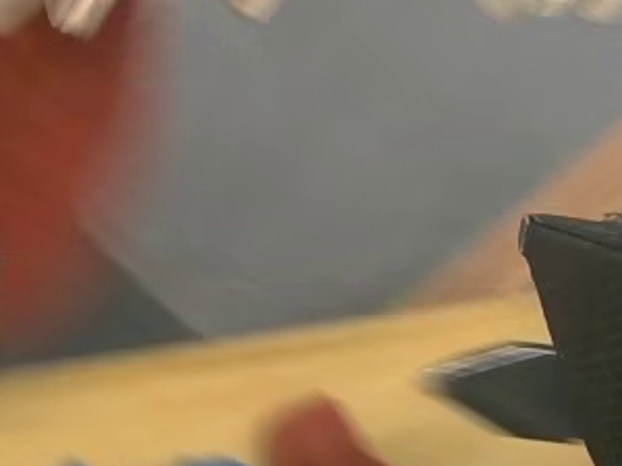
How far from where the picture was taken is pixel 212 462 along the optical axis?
1.037 ft

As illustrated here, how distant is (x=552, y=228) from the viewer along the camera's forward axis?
0.110 meters

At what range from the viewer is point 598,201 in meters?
0.548

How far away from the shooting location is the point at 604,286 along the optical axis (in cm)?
9.3

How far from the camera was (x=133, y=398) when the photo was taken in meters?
0.313

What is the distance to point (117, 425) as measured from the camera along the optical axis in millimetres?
303

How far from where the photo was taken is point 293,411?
360mm

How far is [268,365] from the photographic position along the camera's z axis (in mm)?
367

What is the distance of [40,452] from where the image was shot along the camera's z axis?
0.274 metres
